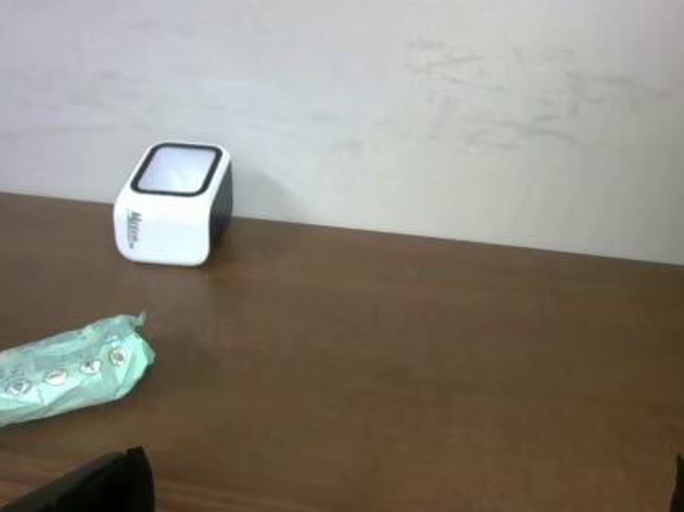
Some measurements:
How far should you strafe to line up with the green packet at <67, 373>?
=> left: 20.4 centimetres
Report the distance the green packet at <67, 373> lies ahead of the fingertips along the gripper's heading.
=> 19.9 centimetres
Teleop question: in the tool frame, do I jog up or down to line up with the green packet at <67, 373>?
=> down
